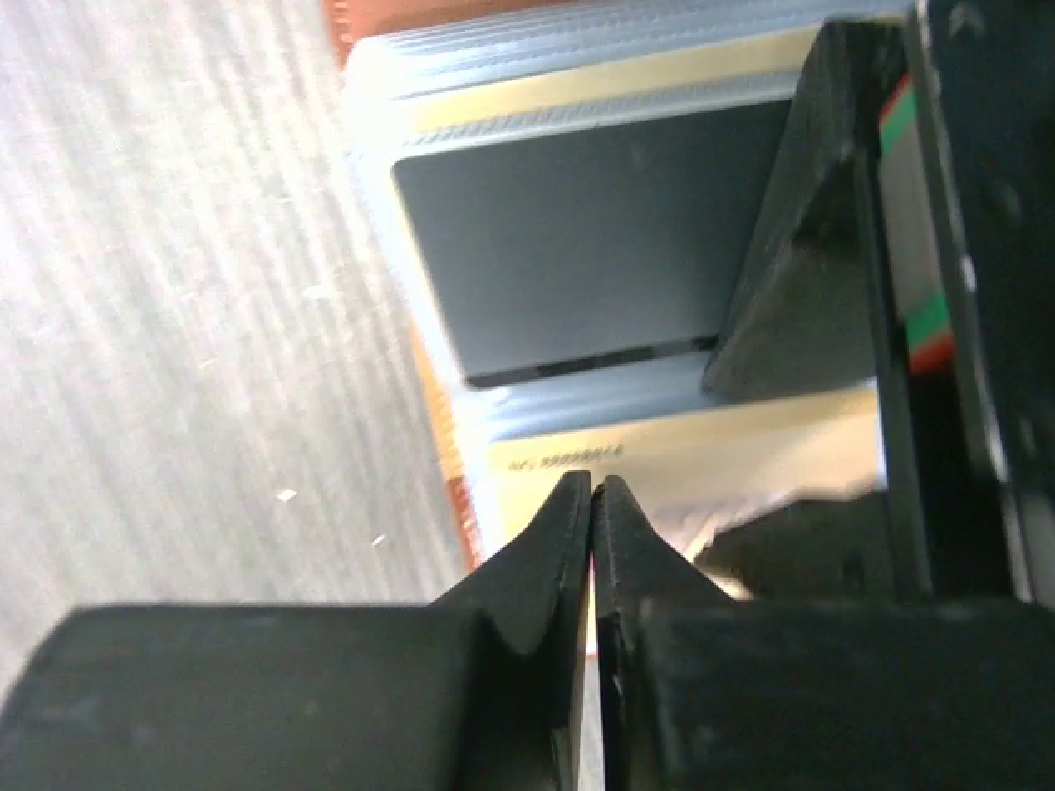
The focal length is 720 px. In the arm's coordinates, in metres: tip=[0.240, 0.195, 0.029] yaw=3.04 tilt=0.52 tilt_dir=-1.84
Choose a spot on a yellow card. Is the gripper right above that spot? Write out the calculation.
Yellow card: at (688, 461)
Where the gripper would land: (581, 451)
Gap right in the image ~ 0.022 m
Gap up in the image ~ 0.004 m
Image right, in the arm's axes = (cos(yaw), sin(yaw)) = (cos(3.04), sin(3.04)) = (-0.995, 0.101)
Image up, in the arm's axes = (-sin(yaw), cos(yaw)) = (-0.101, -0.995)
Move = gap right * image right + gap up * image up = 0.022 * (-0.995, 0.101) + 0.004 * (-0.101, -0.995) = (-0.022, -0.002) m
New position = tip + move = (0.240, 0.195) + (-0.022, -0.002) = (0.218, 0.193) m
Length of the move = sqrt((-0.022)**2 + (-0.002)**2) = 0.022 m
Lined up (within 0.02 m)? 0.022 >= 0.02, so no
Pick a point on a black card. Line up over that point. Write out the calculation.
Black card: at (572, 243)
Where the gripper would land: (581, 451)
Gap right in the image ~ -0.003 m
Gap up in the image ~ 0.051 m
Image right, in the arm's axes = (cos(yaw), sin(yaw)) = (cos(3.04), sin(3.04)) = (-0.995, 0.101)
Image up, in the arm's axes = (-sin(yaw), cos(yaw)) = (-0.101, -0.995)
Move = gap right * image right + gap up * image up = -0.003 * (-0.995, 0.101) + 0.051 * (-0.101, -0.995) = (-0.002, -0.051) m
New position = tip + move = (0.240, 0.195) + (-0.002, -0.051) = (0.238, 0.144) m
Length of the move = sqrt((-0.002)**2 + (-0.051)**2) = 0.051 m
Already lined up (within 0.02 m)? 0.051 >= 0.02, so no
